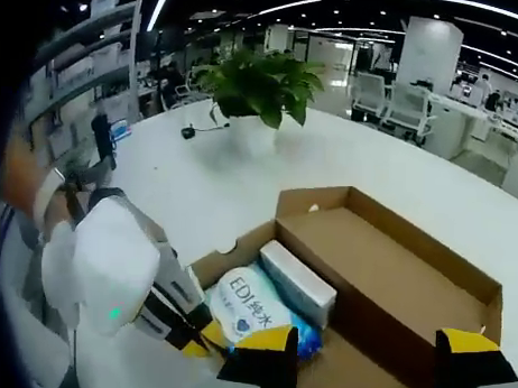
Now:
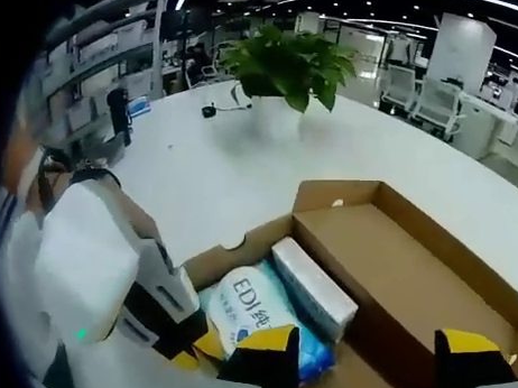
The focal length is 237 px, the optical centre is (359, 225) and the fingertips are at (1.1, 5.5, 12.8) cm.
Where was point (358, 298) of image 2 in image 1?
[340, 288]
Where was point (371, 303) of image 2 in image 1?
[353, 291]
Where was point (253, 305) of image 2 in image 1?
[249, 298]
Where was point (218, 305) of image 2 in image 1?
[218, 301]
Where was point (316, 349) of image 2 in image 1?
[304, 330]
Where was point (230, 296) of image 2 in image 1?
[228, 293]
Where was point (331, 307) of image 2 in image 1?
[316, 297]
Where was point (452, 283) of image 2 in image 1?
[422, 270]
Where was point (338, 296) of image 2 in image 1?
[322, 288]
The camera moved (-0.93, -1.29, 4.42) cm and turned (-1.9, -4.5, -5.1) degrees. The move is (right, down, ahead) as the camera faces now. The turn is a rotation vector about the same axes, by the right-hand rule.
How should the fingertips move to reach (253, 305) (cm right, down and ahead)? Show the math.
In image 1: (249, 298)
Lens distortion: large, but it has little effect on this depth
With the camera's turn undone = (249, 298) rotated by (1.9, 4.5, 5.1) degrees = (266, 278)
Disparity in y = 278 − 305 = -27 px
Pixels from centre = 278 − 225 = 53 px
Depth = (focal length × move down − pixels from centre × move ahead) / disparity = (237 × (-1.29) − 53 × 4.42) / (-27) = (-305.73 − 234.26) / (-27) = -539.99 / (-27) = 20.0 cm
Right of the camera ≈ -10.0 cm
Down from the camera ≈ 7.6 cm
Offset = (right, down, depth) − fingertips = (-10.0, 7.6, 20.0) − (1.1, 5.5, 12.8) = (-11.1, 2.1, 7.2) cm
Between the fingers? no
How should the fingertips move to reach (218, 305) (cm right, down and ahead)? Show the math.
In image 1: (218, 301)
Lens distortion: too large to triangulate
Depth ≈ 19.1 cm
Right of the camera ≈ -13.7 cm
Down from the camera ≈ 7.8 cm
Offset = (right, down, depth) − fingertips = (-13.7, 7.8, 19.1) − (1.1, 5.5, 12.8) = (-14.8, 2.3, 6.3) cm
Between the fingers? no
